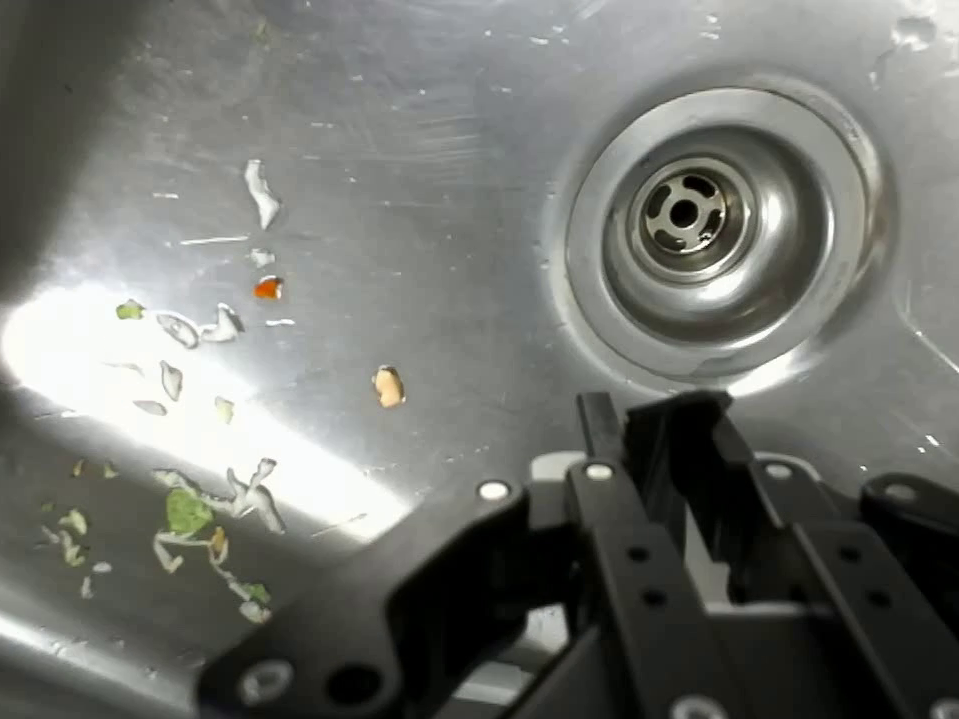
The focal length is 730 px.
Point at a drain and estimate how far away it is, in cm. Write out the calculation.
Pixel: (716, 226)
Endpoints: (577, 301), (854, 163)
Apparent size = √((854 − 577)² + (301 − 163)²) = 309 px
True size ≈ 11.0 cm
Depth = focal length × true size / apparent size = 730 × 11.0 / 309 = 26.0 cm
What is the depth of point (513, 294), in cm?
27.4
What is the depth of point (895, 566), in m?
0.095
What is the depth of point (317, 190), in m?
0.255
